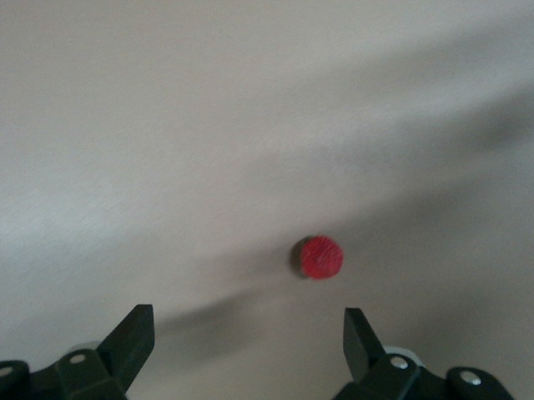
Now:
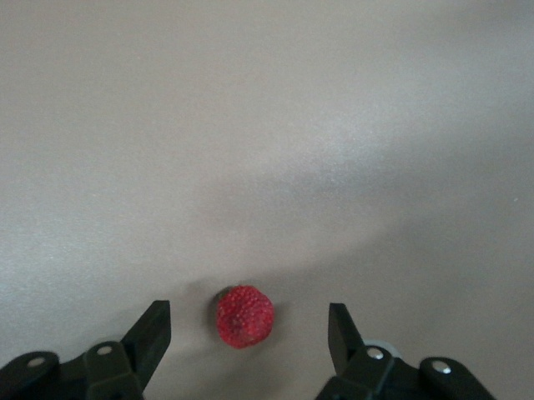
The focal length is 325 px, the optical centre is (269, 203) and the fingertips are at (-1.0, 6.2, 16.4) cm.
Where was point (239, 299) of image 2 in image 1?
[320, 244]
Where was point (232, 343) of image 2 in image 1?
[313, 275]
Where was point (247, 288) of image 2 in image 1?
[324, 238]
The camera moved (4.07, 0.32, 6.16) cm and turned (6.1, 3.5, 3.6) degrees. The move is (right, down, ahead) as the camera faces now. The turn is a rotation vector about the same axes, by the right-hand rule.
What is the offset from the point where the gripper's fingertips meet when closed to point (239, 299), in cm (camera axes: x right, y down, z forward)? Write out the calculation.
In image 1: (320, 244)
Lens distortion: small
Corrected for the turn = (320, 244) rotated by (-6.1, -3.5, -3.6) degrees = (304, 277)
Disparity in x = 304 - 239 = 65 px
Pixels from centre = 304 - 269 = 35 px
Depth = (focal length * move right - pixels from centre * move ahead) / disparity = (325 * 4.07 - 35 * 6.16) / 65 = (1322.75 - 215.6) / 65 = 1107.15 / 65 = 17.0 cm
Right of the camera = (x - centre x) * depth / focal length = (239 - 269) * 17.0 / 325 = -1.6 cm
Down from the camera = (y - centre y) * depth / focal length = (299 - 203) * 17.0 / 325 = 5.0 cm
Offset = (right, down, depth) - fingertips = (-1.6, 5.0, 17.0) - (-1.0, 6.2, 16.4) = (-0.6, -1.2, 0.6) cm
Between the fingers? maybe
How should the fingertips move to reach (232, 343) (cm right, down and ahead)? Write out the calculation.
In image 1: (313, 275)
Lens distortion: small
Corrected for the turn = (313, 275) rotated by (-6.1, -3.5, -3.6) degrees = (300, 309)
Disparity in x = 300 - 232 = 68 px
Pixels from centre = 300 - 269 = 31 px
Depth = (focal length * move right - pixels from centre * move ahead) / disparity = (325 * 4.07 - 31 * 6.16) / 68 = (1322.75 - 190.96) / 68 = 1131.79 / 68 = 16.6 cm
Right of the camera = (x - centre x) * depth / focal length = (232 - 269) * 16.6 / 325 = -1.9 cm
Down from the camera = (y - centre y) * depth / focal length = (343 - 203) * 16.6 / 325 = 7.2 cm
Offset = (right, down, depth) - fingertips = (-1.9, 7.2, 16.6) - (-1.0, 6.2, 16.4) = (-0.9, 1.0, 0.2) cm
Between the fingers? yes
